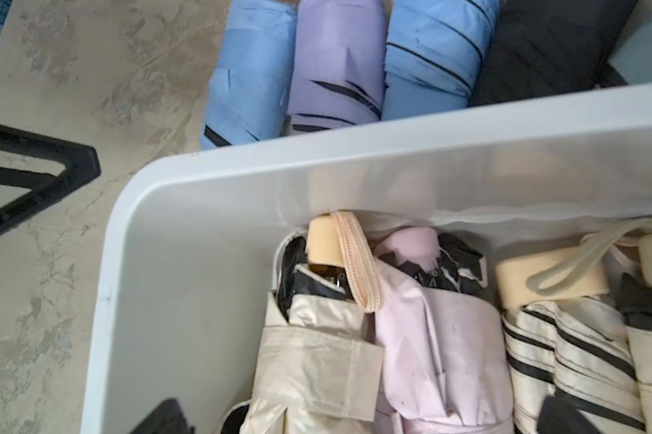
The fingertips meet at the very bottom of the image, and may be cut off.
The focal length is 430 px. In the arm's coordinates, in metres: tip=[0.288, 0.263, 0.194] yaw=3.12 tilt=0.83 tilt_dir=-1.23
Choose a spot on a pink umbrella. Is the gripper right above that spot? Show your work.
Pink umbrella: at (446, 368)
Where the gripper would land: (454, 378)
Offset right in the picture ≈ -0.004 m
Offset up in the picture ≈ 0.004 m
Picture right, in the arm's axes = (cos(yaw), sin(yaw)) = (cos(3.12), sin(3.12)) = (-1.000, 0.022)
Picture up, in the arm's axes = (-sin(yaw), cos(yaw)) = (-0.022, -1.000)
Move = offset right · picture right + offset up · picture up = -0.004 · (-1.000, 0.022) + 0.004 · (-0.022, -1.000) = (0.004, -0.004) m
New position = tip + move = (0.288, 0.263) + (0.004, -0.004) = (0.292, 0.259) m
Length of the move = √(0.004² + (-0.004)²) = 0.006 m
Lined up (within 0.02 m)? 0.006 < 0.02, so yes
